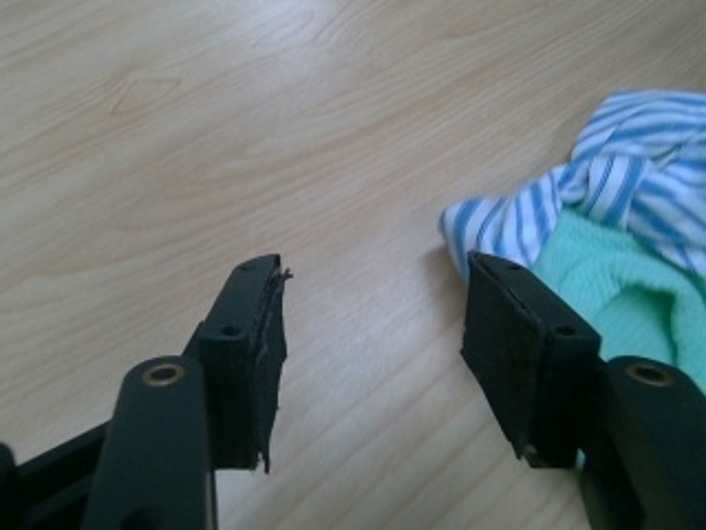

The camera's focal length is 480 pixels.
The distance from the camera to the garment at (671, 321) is 15.9 centimeters.
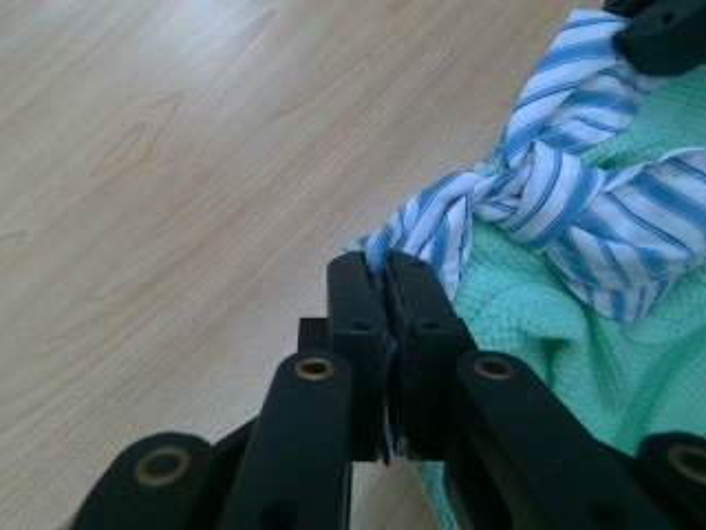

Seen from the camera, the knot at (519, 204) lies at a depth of 10.2 centimeters.
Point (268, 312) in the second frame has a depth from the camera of 18.5 centimeters.
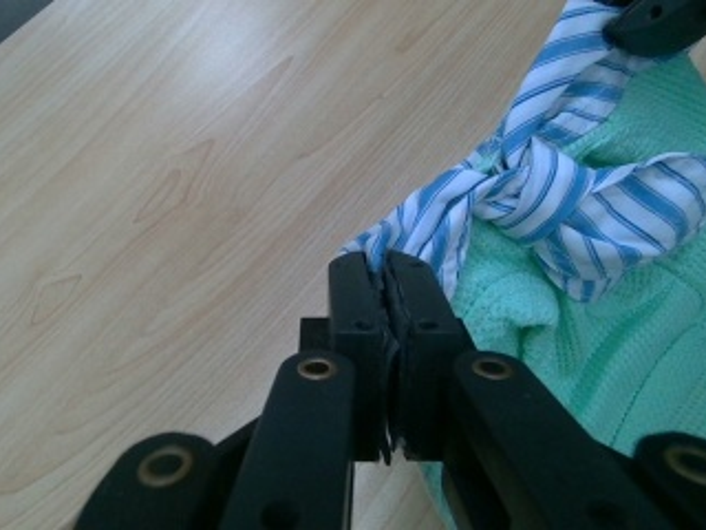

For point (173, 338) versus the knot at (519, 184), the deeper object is point (173, 338).
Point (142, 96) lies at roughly 27.6 centimeters from the camera.
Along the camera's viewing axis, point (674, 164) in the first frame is 16.5 centimeters out.
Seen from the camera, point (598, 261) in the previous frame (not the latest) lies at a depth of 10.8 centimeters.
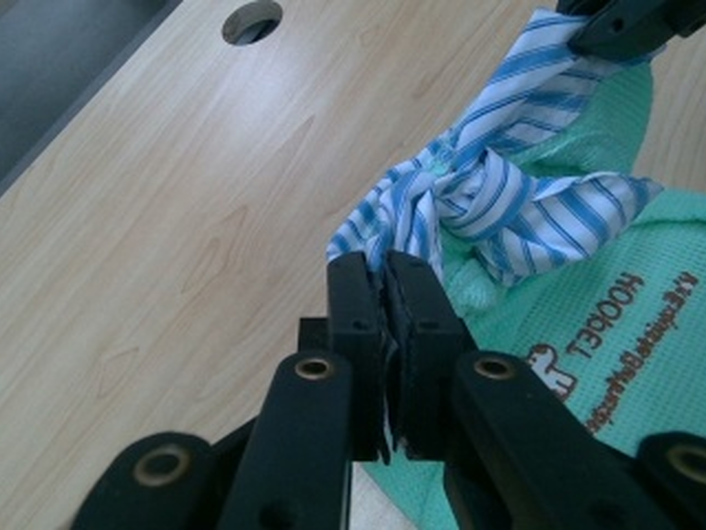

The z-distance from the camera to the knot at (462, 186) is 11.1 centimeters.
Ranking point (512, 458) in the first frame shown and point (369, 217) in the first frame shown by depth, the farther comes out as point (369, 217) in the first frame shown.
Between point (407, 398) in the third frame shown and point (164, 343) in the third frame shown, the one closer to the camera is point (407, 398) in the third frame shown.
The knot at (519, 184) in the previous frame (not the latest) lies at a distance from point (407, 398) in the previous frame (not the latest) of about 5.2 centimeters.
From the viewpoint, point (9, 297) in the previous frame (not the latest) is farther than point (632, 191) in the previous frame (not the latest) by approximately 11.9 centimeters.
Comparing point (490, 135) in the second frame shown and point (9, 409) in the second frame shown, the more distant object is point (490, 135) in the second frame shown.
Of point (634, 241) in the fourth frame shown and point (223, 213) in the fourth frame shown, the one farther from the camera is point (223, 213) in the fourth frame shown.
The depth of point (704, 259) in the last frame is 20.3 centimeters.
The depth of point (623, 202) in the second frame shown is 10.6 centimeters.
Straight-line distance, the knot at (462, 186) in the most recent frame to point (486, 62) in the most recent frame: 20.8 centimeters.
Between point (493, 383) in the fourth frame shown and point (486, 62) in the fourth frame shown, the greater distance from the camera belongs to point (486, 62) in the fourth frame shown.
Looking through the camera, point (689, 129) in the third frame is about 13.2 centimeters away.
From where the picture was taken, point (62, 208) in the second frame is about 20.6 centimeters away.
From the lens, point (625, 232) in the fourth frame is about 21.6 centimeters away.
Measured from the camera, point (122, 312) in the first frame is 15.5 centimeters away.
